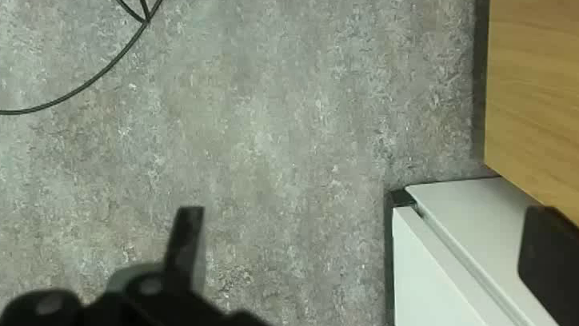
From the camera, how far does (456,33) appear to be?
4.202 ft

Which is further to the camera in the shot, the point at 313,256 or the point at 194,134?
the point at 313,256

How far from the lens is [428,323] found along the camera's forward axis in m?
1.136

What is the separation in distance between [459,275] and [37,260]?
0.958 metres

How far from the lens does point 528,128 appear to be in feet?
3.411

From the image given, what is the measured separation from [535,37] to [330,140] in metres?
0.490

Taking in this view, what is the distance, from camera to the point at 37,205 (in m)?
1.326

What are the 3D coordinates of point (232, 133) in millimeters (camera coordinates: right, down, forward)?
(-130, -68, 1312)

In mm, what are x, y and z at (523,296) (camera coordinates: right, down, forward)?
(348, 201, 913)

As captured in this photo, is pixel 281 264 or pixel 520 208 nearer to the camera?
pixel 520 208

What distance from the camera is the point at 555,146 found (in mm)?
955

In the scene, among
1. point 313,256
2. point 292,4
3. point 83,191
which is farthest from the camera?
point 313,256

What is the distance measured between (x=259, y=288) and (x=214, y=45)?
60.3 cm

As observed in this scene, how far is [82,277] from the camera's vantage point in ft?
4.584

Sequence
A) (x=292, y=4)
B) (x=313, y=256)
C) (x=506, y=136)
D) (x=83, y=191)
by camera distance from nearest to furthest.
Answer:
(x=506, y=136) → (x=292, y=4) → (x=83, y=191) → (x=313, y=256)

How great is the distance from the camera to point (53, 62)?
1.225 meters

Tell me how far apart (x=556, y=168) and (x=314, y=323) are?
2.473 feet

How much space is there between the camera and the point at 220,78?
1.268 meters

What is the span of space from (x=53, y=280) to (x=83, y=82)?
49.9 cm

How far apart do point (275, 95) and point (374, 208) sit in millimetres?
362

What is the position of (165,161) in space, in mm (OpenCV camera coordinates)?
(-283, -5, 1319)

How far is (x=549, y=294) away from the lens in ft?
0.491

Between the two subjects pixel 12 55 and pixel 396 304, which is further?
pixel 396 304
